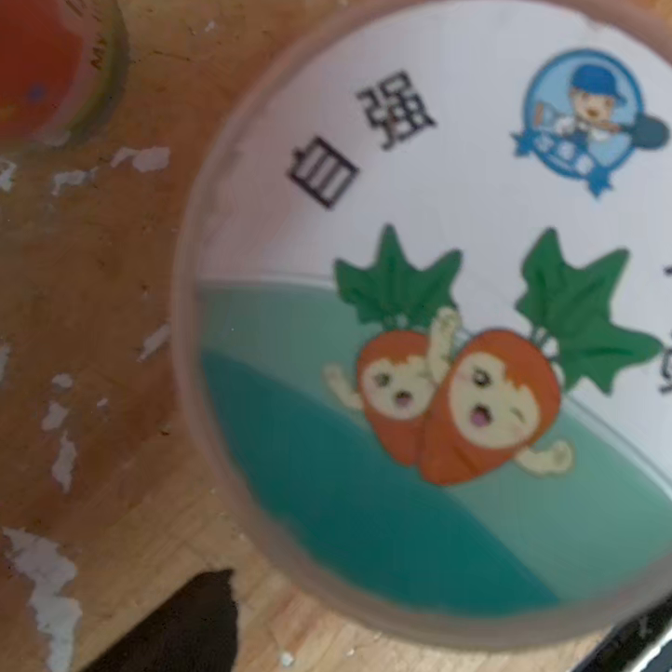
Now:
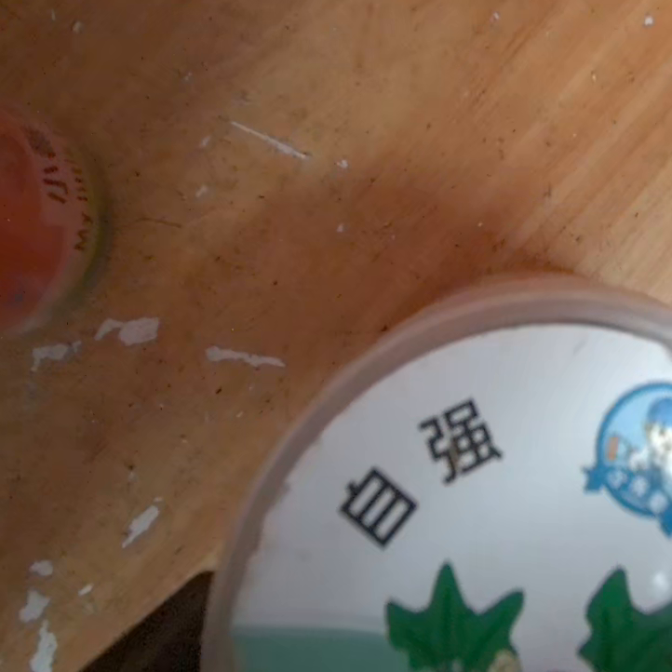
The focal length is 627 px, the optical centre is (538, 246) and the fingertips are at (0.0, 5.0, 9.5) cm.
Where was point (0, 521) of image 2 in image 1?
[24, 336]
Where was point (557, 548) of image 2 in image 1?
[492, 210]
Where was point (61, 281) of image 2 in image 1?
[78, 97]
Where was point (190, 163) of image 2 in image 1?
[199, 0]
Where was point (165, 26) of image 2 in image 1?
out of view
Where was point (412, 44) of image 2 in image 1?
out of view
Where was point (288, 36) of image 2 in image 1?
out of view
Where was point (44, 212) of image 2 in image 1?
[61, 15]
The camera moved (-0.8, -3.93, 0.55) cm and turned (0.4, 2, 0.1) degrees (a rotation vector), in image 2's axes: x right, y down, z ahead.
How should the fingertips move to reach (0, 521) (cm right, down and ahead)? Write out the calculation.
Match in image 1: (24, 336)
Lens distortion: small
Without the rotation = (24, 336) rotated by (-0.4, -2, -0.1) degrees = (-14, 344)
Shift in y = 344 - 521 = -177 px
Pixels from centre = 344 - 246 = 98 px
Depth = (focal length × move down - pixels from centre × move ahead) / shift = (627 × (-3.93) - 98 × 0.55) / (-177) = (-2464.11 - 53.9) / (-177) = -2518.01 / (-177) = 14.2 cm
Right of the camera ≈ -12.2 cm
Down from the camera ≈ 5.9 cm
Offset = (right, down, depth) - fingertips = (-12.2, 5.9, 14.2) - (0.0, 5.0, 9.5) = (-12.2, 0.9, 4.7) cm
Between the fingers? no
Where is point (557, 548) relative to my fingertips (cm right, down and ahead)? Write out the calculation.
Match in image 1: (492, 210)
Lens distortion: small
Without the rotation = (492, 210) rotated by (-0.4, -2, -0.1) degrees = (470, 214)
Shift in y = 214 - 548 = -334 px
Pixels from centre = 214 - 246 = -32 px
Depth = (focal length × move down - pixels from centre × move ahead) / shift = (627 × (-3.93) - (-32) × 0.55) / (-334) = (-2464.11 - (-17.6)) / (-334) = -2446.51 / (-334) = 7.3 cm
Right of the camera ≈ 0.2 cm
Down from the camera ≈ 3.3 cm
Offset = (right, down, depth) - fingertips = (0.2, 3.3, 7.3) - (0.0, 5.0, 9.5) = (0.2, -1.7, -2.2) cm
Between the fingers? no
